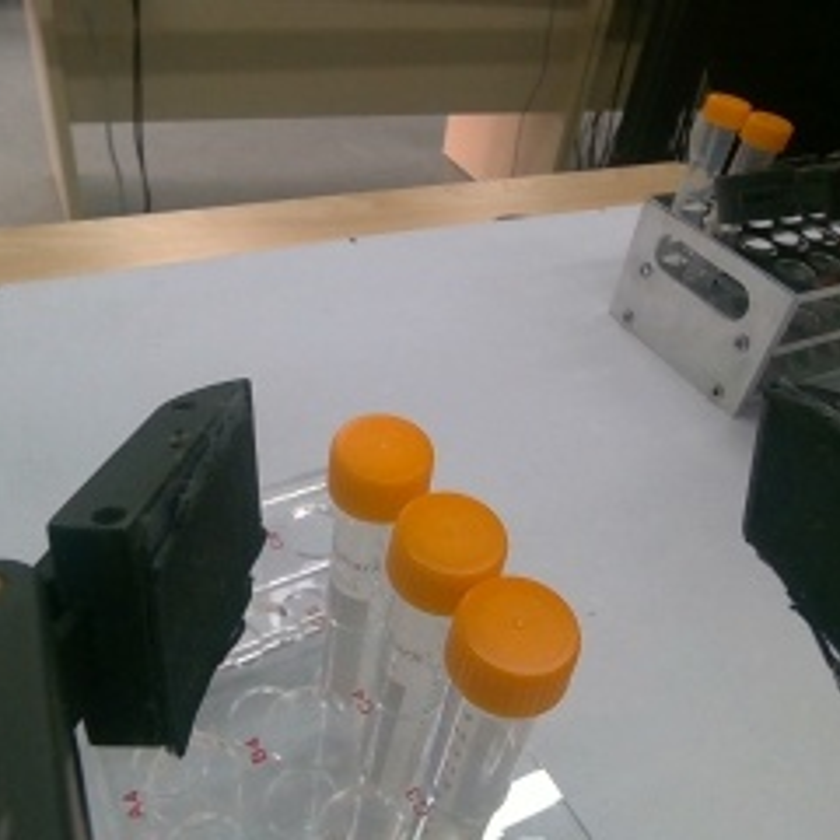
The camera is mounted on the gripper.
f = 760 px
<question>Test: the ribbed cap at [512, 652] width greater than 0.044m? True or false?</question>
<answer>false</answer>
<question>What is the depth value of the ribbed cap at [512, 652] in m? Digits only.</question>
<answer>0.118</answer>
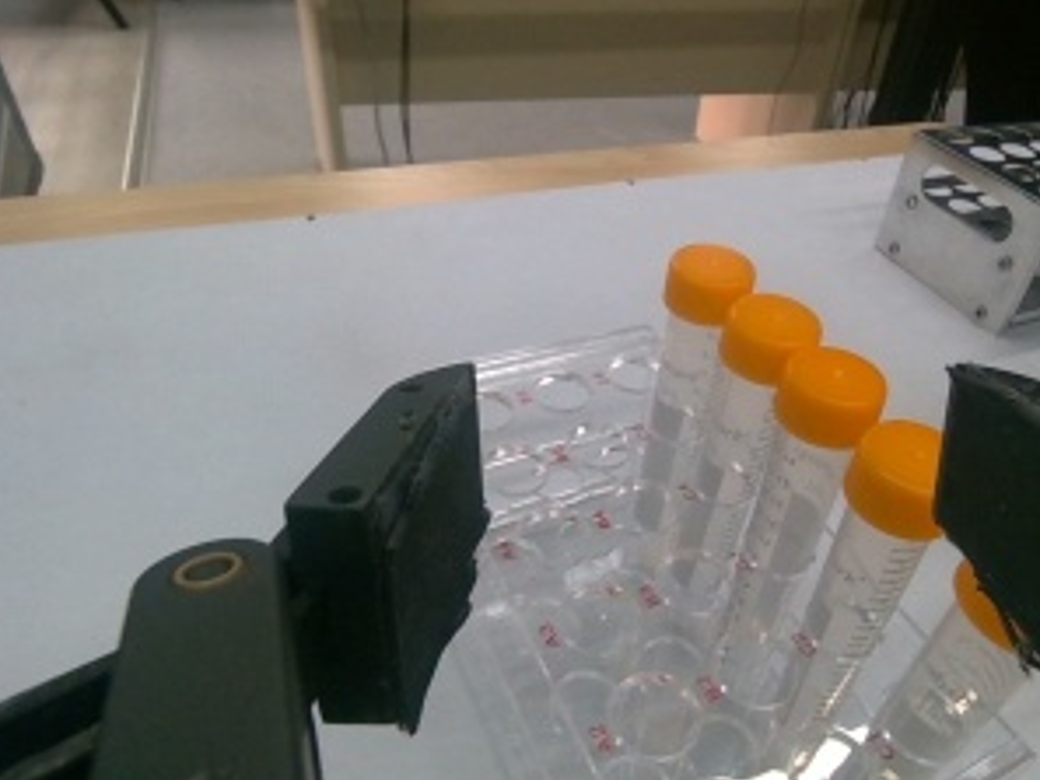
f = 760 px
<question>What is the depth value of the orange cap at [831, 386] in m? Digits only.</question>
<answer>0.148</answer>
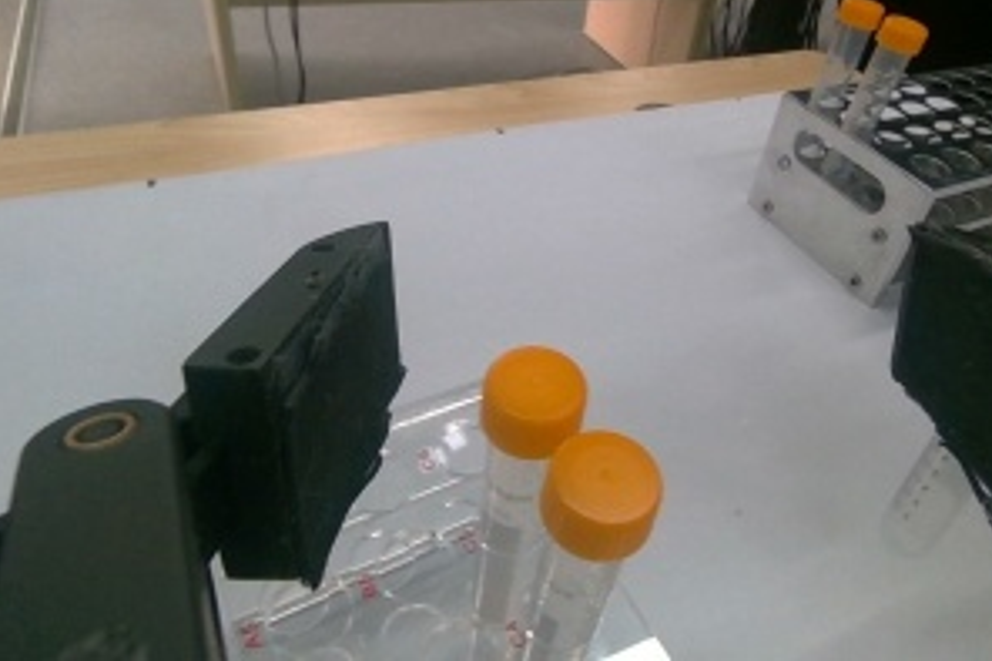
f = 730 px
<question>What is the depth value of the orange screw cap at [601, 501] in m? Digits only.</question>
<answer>0.124</answer>
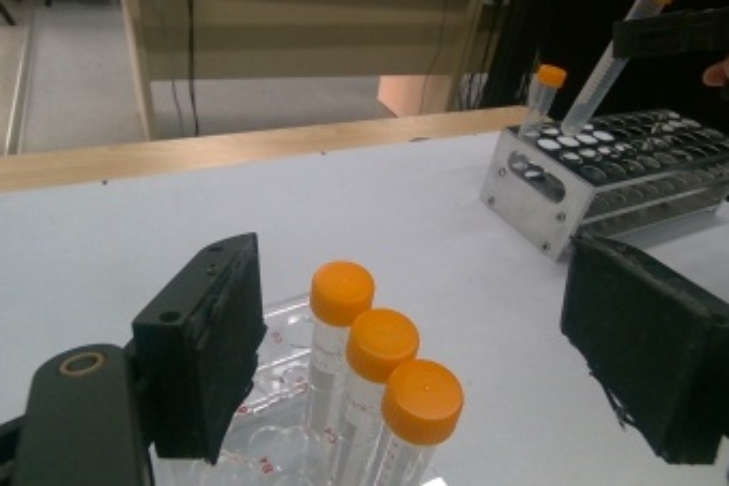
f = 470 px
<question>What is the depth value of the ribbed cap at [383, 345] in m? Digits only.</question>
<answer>0.134</answer>
